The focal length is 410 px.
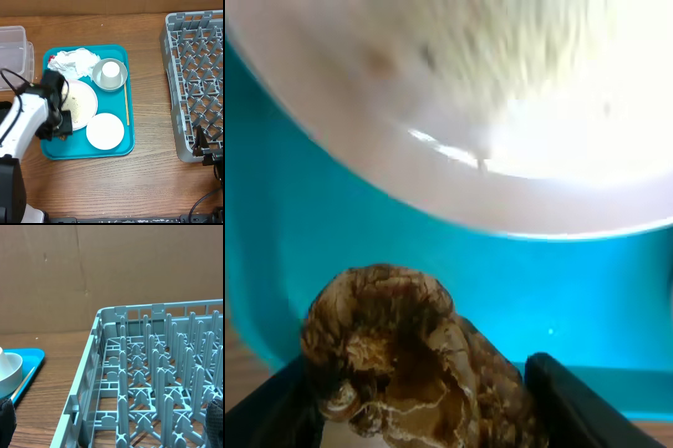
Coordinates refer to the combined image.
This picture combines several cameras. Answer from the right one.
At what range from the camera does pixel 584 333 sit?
172 millimetres

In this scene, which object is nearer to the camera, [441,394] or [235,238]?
[441,394]

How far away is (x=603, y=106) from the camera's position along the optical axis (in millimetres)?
122

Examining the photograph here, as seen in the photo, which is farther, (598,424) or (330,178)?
(330,178)

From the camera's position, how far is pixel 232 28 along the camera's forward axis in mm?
92

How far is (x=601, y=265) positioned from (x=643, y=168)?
42 mm

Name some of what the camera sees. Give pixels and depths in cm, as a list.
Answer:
- large pale plate [528, 149]: 12.8 cm
- teal tray [342, 237]: 14.5 cm

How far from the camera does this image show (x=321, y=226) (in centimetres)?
14.2

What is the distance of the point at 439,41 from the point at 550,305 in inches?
4.23

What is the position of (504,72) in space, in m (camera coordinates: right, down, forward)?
(0.015, -0.043, 0.115)

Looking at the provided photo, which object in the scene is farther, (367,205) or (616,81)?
(367,205)

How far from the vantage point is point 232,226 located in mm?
125

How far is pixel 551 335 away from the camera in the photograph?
17.2 centimetres

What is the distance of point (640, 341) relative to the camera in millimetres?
175

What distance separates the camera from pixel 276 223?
140 millimetres

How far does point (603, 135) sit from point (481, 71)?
4.3 cm

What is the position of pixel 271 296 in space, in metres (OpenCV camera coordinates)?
(-0.067, 0.028, 0.149)
